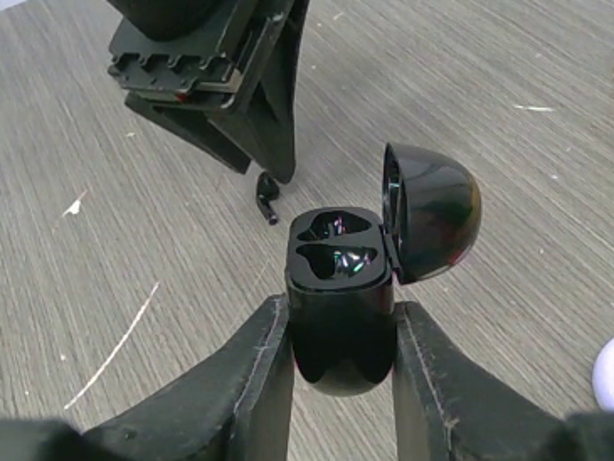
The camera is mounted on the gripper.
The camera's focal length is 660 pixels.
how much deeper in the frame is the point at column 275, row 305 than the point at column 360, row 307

By about 0.9 inches.

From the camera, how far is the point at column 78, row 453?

1.6 inches or so.

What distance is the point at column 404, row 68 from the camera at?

Around 17.7 inches.

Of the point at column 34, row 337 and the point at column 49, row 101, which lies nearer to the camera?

That would be the point at column 34, row 337.

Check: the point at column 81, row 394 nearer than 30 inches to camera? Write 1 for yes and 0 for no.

1

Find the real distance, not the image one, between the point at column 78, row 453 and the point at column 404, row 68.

About 17.1 inches.

